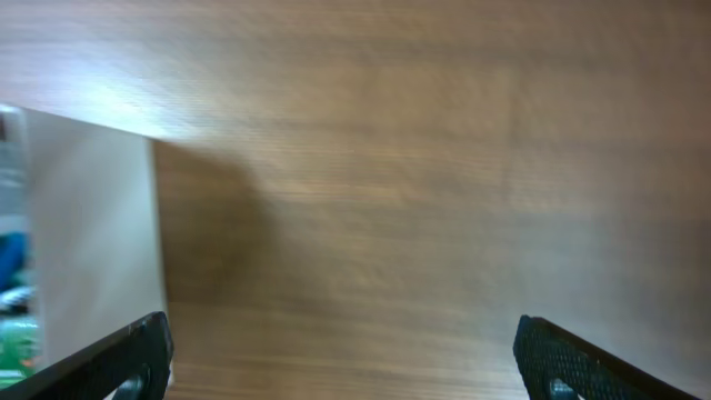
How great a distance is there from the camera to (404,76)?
0.843 feet

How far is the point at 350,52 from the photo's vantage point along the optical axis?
0.259m

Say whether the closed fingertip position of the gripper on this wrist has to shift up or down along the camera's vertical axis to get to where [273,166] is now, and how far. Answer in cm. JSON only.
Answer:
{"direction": "up", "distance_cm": 5.9}

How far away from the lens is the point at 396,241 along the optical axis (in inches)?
10.22

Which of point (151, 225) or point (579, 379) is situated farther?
point (151, 225)

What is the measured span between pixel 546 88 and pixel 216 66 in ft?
0.781

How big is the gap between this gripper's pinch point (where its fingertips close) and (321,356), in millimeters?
190

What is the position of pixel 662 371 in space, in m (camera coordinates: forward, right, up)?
(0.250, 0.217, -0.121)

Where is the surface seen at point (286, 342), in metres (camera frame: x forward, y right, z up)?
(0.266, -0.049, -0.106)

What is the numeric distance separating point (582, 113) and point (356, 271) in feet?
0.638

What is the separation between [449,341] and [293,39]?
0.246m

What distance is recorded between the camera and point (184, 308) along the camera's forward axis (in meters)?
0.270

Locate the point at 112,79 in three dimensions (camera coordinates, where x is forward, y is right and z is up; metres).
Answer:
(0.270, -0.181, 0.091)

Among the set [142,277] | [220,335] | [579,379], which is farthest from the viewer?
[220,335]

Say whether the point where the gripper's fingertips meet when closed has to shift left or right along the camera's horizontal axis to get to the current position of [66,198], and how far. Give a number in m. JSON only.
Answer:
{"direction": "left", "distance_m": 0.149}

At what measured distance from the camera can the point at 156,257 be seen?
264 millimetres

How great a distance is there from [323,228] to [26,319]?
21.6 centimetres

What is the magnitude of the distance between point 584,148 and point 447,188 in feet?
0.327

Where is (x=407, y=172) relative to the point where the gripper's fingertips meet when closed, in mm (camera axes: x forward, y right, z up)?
(163, 40, 54)

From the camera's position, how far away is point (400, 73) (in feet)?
0.844

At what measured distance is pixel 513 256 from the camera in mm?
255

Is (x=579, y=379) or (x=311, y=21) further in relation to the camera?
(x=311, y=21)

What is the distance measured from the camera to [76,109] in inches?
10.72

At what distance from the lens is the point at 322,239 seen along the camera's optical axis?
0.263 meters

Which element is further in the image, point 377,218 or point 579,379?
point 377,218

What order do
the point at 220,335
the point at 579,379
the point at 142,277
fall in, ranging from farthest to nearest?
the point at 220,335 → the point at 142,277 → the point at 579,379

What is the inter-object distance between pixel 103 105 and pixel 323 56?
17.1 cm
